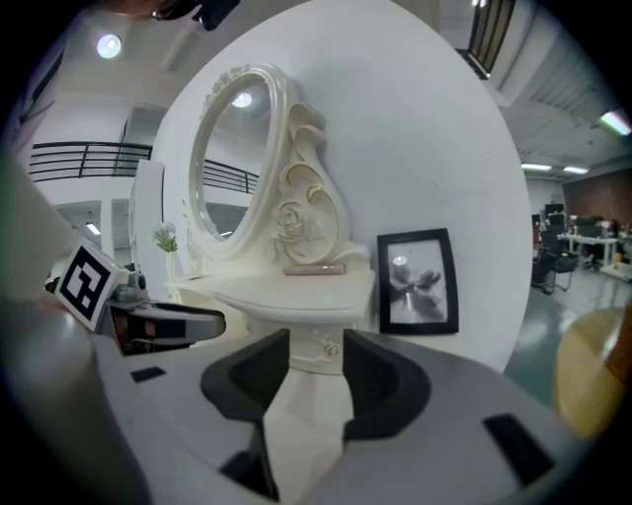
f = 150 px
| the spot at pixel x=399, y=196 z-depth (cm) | 21.5 |
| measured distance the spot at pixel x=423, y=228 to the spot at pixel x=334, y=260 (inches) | 6.0 |
